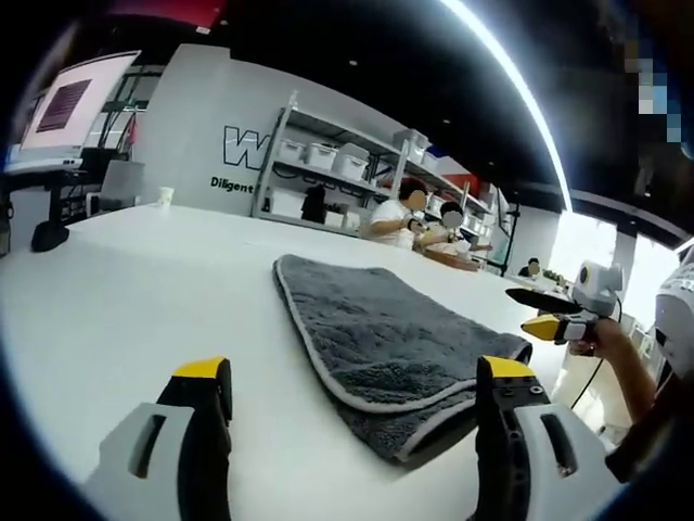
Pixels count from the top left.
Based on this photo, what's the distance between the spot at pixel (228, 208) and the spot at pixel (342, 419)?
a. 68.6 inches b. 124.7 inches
b.
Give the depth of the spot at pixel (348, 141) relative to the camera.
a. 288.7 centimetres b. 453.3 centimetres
a.
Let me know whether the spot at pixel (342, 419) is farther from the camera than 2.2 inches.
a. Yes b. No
a.
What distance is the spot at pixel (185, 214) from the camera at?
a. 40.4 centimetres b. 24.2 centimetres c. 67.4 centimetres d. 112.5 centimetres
c.
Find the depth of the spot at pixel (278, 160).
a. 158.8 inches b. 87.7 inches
b.
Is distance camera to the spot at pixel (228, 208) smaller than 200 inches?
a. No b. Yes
b.
